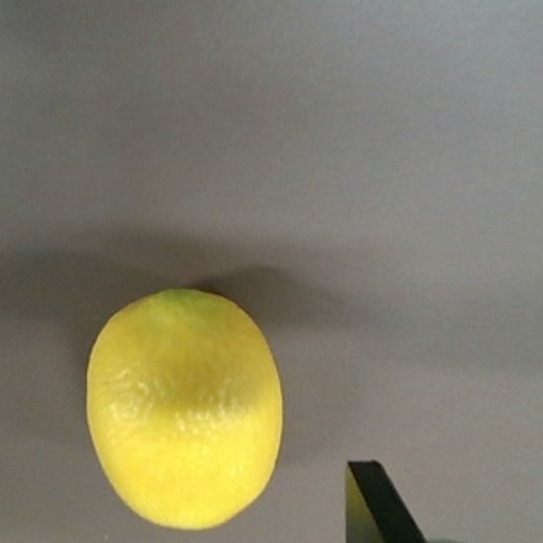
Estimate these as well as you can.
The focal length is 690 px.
[request] How wide does the hand have to open to take the lemon at pixel 183,385? Roughly is fine. Tell me briefly.
[reply] I'd estimate 58 mm.
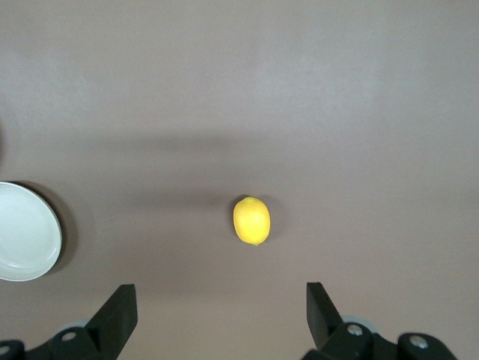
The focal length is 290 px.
[request] How wide does the hand have to open to take the yellow lemon at pixel 251,220? Roughly is fine. Tell me briefly.
[reply] I'd estimate 60 mm.
